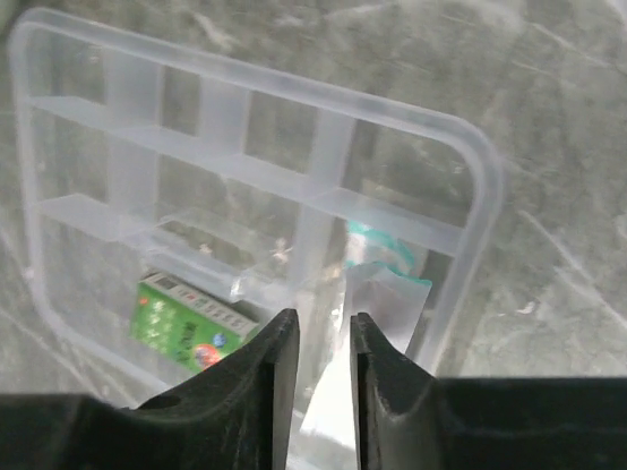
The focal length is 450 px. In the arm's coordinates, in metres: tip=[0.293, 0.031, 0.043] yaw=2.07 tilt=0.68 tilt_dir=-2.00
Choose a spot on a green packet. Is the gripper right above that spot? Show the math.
Green packet: pixel (178, 319)
Going straight down, the gripper lands at: (353, 299)
Error right in the picture ≈ -0.083 m
Error up in the picture ≈ -0.023 m
Picture right, in the arm's axes = (cos(yaw), sin(yaw)) = (cos(2.07), sin(2.07)) = (-0.479, 0.878)
Picture up, in the arm's axes = (-sin(yaw), cos(yaw)) = (-0.878, -0.479)
Move = error right · picture right + error up · picture up = -0.083 · (-0.479, 0.878) + (-0.023) · (-0.878, -0.479) = (0.060, -0.062) m
Target = tip + move = (0.293, 0.031) + (0.060, -0.062) = (0.353, -0.031) m
Length of the move = √(0.060² + (-0.062)²) = 0.086 m
Lined up (within 0.02 m)? 0.086 ≥ 0.02, so no
